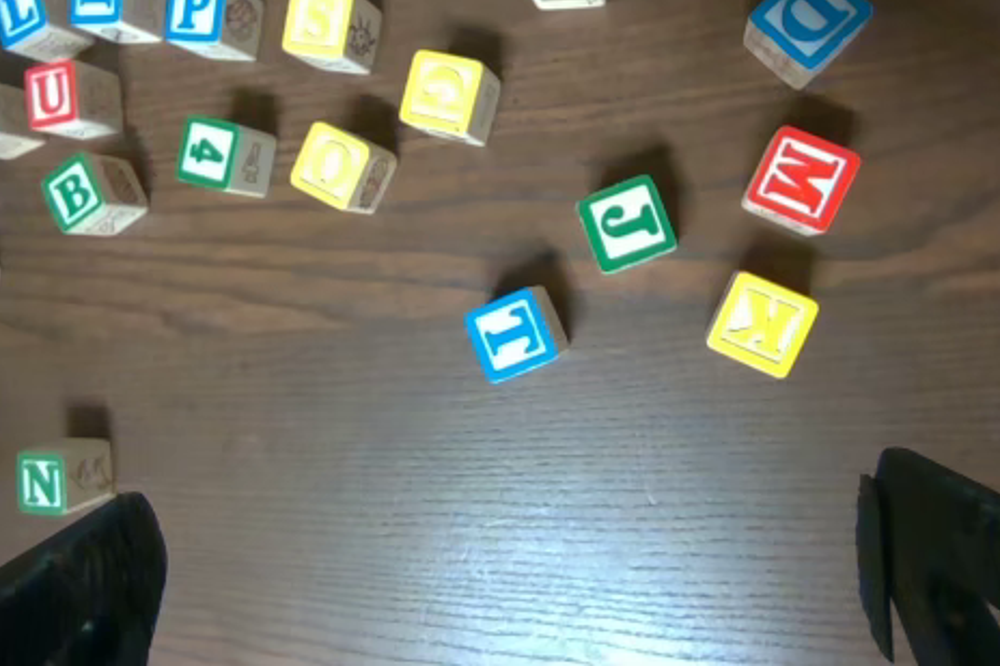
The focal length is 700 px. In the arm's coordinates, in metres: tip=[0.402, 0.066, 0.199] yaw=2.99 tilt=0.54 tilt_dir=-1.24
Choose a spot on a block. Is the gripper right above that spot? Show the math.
Block: at (811, 18)
Where the gripper would land: (624, 379)
Gap right in the picture ≈ 0.069 m
Gap up in the picture ≈ 0.133 m
Picture right, in the arm's axes = (cos(yaw), sin(yaw)) = (cos(2.99), sin(2.99)) = (-0.989, 0.151)
Picture up, in the arm's axes = (-sin(yaw), cos(yaw)) = (-0.151, -0.989)
Move = gap right * picture right + gap up * picture up = 0.069 * (-0.989, 0.151) + 0.133 * (-0.151, -0.989) = (-0.088, -0.121) m
Target = tip + move = (0.402, 0.066) + (-0.088, -0.121) = (0.314, -0.055) m
Length of the move = sqrt((-0.088)^2 + (-0.121)^2) = 0.150 m
Lined up (within 0.02 m)? 0.150 >= 0.02, so no
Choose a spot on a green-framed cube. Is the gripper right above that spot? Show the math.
Green-framed cube: at (623, 220)
Where the gripper would land: (624, 379)
Gap right in the picture ≈ 0.003 m
Gap up in the picture ≈ 0.062 m
Picture right, in the arm's axes = (cos(yaw), sin(yaw)) = (cos(2.99), sin(2.99)) = (-0.989, 0.151)
Picture up, in the arm's axes = (-sin(yaw), cos(yaw)) = (-0.151, -0.989)
Move = gap right * picture right + gap up * picture up = 0.003 * (-0.989, 0.151) + 0.062 * (-0.151, -0.989) = (-0.012, -0.061) m
Target = tip + move = (0.402, 0.066) + (-0.012, -0.061) = (0.390, 0.005) m
Length of the move = sqrt((-0.012)^2 + (-0.061)^2) = 0.062 m
Lined up (within 0.02 m)? 0.062 >= 0.02, so no
